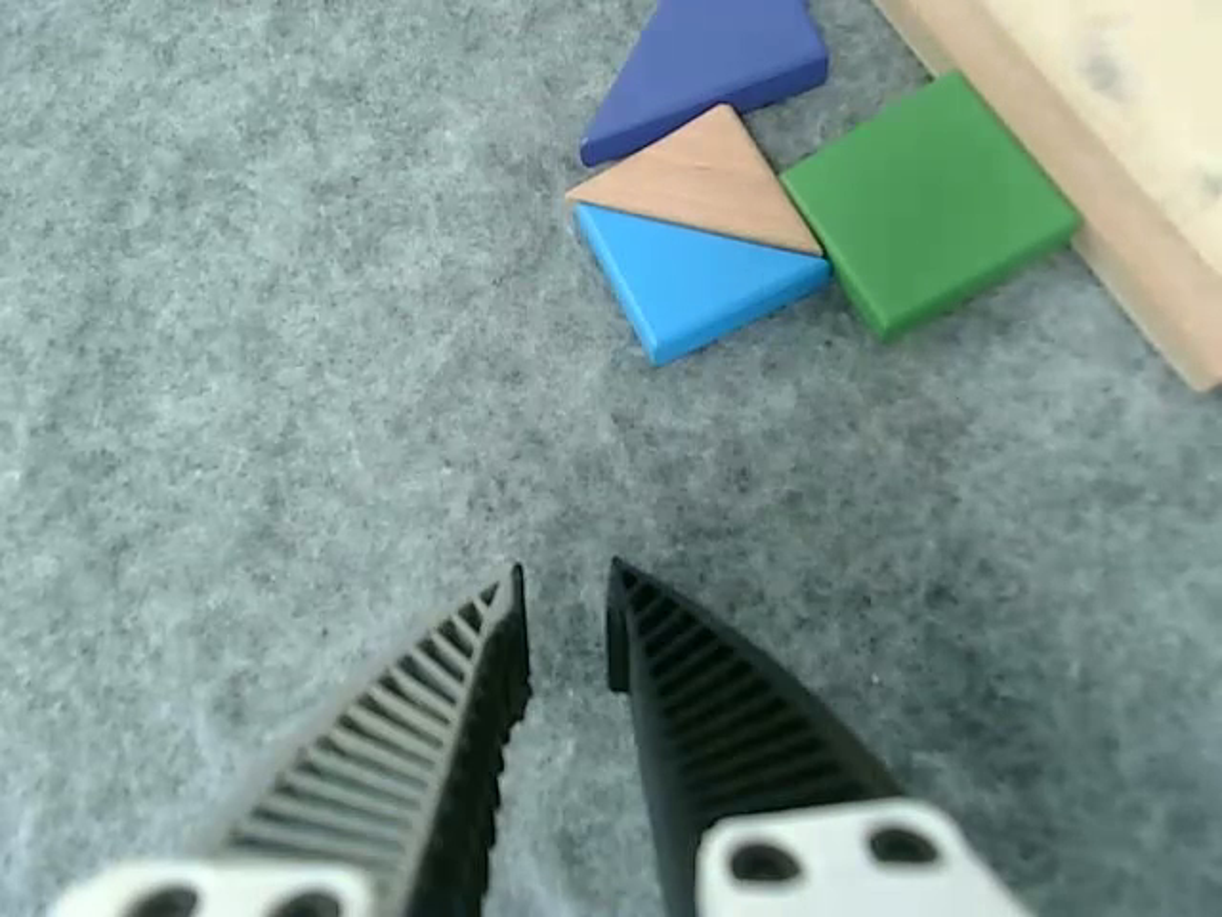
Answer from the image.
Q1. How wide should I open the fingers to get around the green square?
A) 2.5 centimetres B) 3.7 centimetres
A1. B

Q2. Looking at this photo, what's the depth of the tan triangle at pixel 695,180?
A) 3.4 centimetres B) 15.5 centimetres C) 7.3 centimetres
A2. B

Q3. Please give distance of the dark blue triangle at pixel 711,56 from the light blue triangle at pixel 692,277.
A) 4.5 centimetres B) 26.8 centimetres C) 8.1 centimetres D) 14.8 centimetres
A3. A

